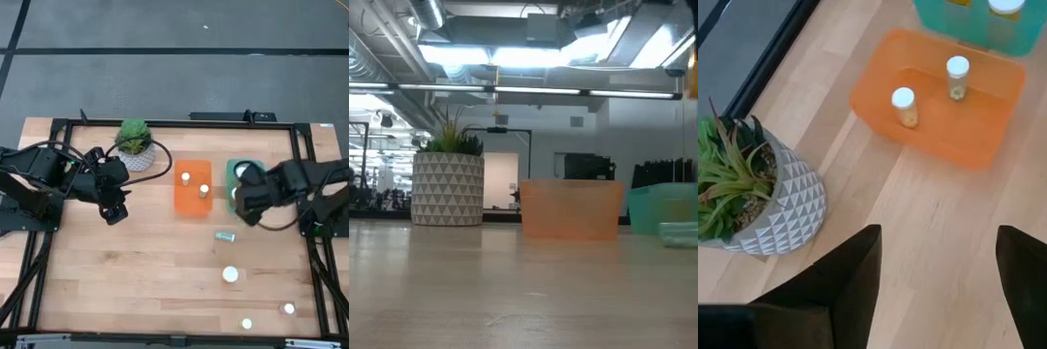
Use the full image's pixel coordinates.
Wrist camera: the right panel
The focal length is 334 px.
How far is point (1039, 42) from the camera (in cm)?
46.5
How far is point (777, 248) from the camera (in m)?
0.374
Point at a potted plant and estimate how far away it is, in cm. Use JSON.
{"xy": [732, 190], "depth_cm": 29.1}
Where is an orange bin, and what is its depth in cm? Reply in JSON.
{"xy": [941, 98], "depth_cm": 45.9}
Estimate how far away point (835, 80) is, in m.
0.491
